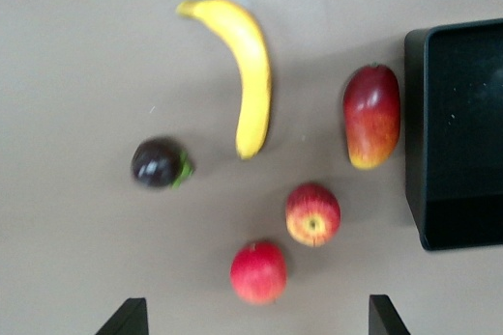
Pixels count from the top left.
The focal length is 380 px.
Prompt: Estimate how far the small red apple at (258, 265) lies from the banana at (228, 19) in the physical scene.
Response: ~0.30 m

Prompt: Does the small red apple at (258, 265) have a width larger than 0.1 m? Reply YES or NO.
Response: NO

